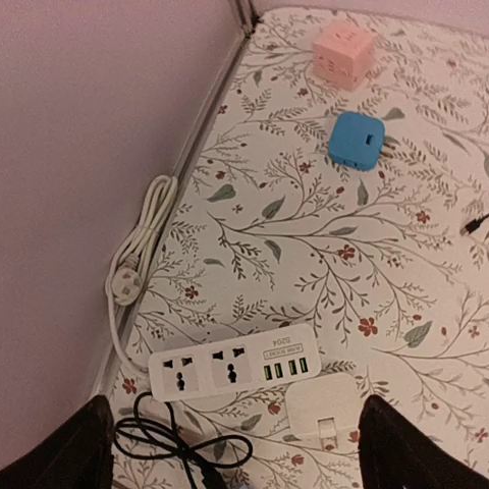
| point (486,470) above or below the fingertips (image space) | Below. |
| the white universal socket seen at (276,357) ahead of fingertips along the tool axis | 15.5 cm. |
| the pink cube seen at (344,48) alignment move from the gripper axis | 12.4 cm to the right, 14.2 cm up. |
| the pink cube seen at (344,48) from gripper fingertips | 39.2 cm. |
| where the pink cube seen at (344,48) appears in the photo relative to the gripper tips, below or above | Above. |
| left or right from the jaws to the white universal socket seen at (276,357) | Right. |
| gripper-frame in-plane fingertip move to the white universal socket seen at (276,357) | 3.4 cm to the right, 12.4 cm down. |
